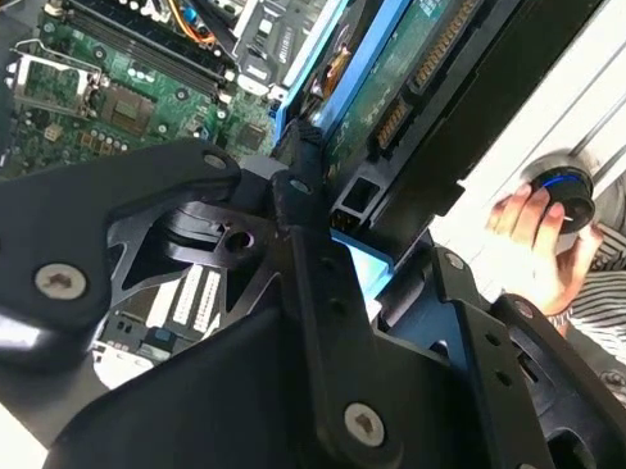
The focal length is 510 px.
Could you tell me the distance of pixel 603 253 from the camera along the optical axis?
0.77 m

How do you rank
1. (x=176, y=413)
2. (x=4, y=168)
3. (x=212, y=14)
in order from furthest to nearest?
(x=4, y=168), (x=212, y=14), (x=176, y=413)

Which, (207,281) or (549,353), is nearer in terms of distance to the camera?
(549,353)

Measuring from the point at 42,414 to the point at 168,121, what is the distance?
426 millimetres

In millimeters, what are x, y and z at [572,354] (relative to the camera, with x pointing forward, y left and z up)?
(112, -57, -26)

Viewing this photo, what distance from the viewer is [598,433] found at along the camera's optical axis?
3.69 inches

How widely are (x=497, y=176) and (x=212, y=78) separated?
0.29 meters

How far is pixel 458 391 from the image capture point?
87mm

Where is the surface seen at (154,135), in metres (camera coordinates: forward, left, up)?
(0.466, 0.147, 0.092)

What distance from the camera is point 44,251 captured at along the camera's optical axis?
70 millimetres

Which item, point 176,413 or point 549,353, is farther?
point 549,353

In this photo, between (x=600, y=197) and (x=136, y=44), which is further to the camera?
(x=600, y=197)

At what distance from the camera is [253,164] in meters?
0.12

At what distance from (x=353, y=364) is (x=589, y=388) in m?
0.06

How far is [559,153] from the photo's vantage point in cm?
49.1

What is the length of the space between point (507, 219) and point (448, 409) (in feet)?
1.45

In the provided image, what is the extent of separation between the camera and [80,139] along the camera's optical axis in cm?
46.9

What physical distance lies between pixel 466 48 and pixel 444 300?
0.05 m

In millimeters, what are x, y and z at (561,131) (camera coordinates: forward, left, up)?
(476, -236, 98)

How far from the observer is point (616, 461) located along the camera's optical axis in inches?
3.43

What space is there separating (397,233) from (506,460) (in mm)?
62

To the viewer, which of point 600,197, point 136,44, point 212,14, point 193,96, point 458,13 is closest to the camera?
point 458,13

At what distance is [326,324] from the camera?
0.256ft
